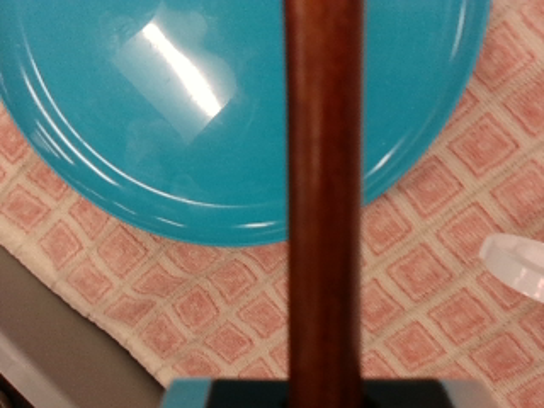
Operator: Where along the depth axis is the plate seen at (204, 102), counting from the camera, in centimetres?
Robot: Roughly 19 centimetres
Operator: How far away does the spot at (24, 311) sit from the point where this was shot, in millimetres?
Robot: Roughly 223 millimetres
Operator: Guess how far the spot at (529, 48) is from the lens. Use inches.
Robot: Roughly 7 inches
